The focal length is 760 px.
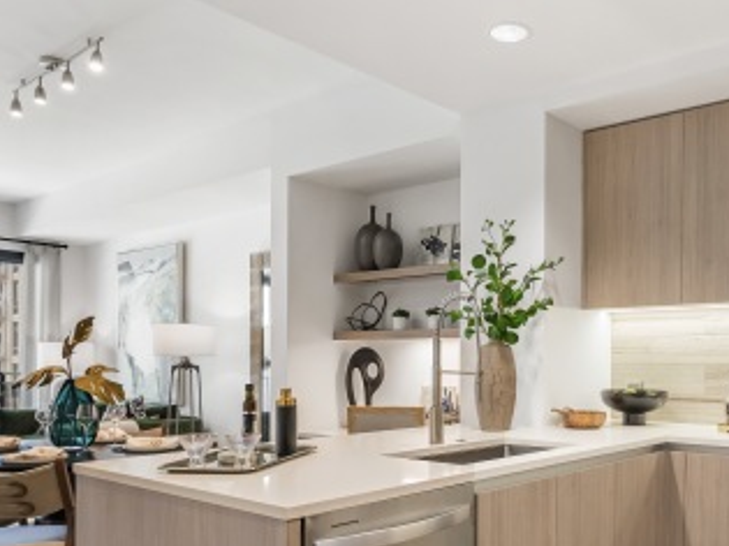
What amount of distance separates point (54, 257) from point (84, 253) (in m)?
0.31

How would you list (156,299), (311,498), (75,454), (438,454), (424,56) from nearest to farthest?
(311,498) < (438,454) < (424,56) < (75,454) < (156,299)

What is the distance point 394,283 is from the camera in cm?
507

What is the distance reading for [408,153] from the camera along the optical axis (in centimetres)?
441

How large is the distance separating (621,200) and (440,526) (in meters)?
2.20

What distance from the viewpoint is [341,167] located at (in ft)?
15.5

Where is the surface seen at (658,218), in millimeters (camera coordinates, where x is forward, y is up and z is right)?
(3402, 257, 1396)

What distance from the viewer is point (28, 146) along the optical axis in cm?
656

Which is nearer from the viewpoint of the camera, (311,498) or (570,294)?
(311,498)

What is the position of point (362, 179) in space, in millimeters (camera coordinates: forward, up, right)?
(5014, 575, 43)

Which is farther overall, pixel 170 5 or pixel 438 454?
pixel 170 5

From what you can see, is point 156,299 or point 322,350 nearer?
point 322,350

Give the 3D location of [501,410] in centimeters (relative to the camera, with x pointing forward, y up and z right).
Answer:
(310, -58, 59)

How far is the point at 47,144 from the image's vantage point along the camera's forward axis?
6.47 m

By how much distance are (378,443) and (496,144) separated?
1.76 meters

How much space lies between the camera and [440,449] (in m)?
2.62

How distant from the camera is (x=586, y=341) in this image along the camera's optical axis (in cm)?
370

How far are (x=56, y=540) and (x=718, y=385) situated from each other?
301cm

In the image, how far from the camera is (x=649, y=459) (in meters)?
2.82

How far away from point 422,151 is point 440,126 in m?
0.29

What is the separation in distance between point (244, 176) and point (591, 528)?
397cm

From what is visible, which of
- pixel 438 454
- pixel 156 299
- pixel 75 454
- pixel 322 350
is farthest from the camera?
pixel 156 299

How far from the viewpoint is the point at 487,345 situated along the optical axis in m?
3.17
